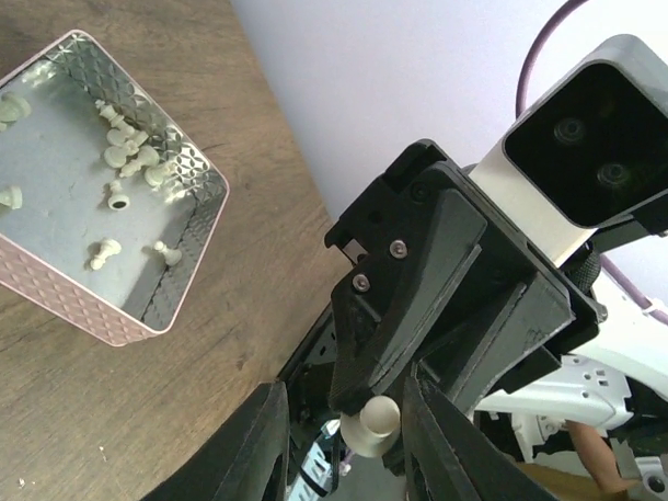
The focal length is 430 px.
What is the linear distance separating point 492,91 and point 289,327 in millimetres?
419

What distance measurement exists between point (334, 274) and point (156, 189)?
1.023ft

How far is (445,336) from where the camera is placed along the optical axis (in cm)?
14.7

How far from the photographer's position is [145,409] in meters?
0.330

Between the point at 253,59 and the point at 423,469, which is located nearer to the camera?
the point at 423,469

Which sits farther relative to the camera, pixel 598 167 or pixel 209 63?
pixel 209 63

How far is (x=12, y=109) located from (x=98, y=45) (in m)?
0.077

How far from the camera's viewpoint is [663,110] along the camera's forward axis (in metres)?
0.108

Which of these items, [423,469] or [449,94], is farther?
[449,94]

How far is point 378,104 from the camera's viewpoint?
642 millimetres

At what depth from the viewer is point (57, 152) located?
323 mm

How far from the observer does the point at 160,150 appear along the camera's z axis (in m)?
0.389

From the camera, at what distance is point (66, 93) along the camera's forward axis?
34.1 cm

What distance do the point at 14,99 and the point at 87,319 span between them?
15.7 centimetres

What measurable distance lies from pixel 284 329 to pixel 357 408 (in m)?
0.409

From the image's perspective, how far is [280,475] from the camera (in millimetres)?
86

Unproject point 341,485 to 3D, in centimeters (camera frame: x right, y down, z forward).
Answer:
(0.9, 28.0, 51.0)

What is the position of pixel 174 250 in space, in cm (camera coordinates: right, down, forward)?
(-13.7, 0.0, 37.1)

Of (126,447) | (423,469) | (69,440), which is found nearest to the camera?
(423,469)

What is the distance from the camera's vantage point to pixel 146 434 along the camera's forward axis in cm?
32.6

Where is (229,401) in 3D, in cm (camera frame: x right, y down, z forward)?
(-9.8, 14.2, 40.4)

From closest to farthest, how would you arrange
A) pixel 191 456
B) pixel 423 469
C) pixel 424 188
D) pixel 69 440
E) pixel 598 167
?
pixel 423 469 < pixel 598 167 < pixel 424 188 < pixel 69 440 < pixel 191 456

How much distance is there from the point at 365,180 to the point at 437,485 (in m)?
0.649
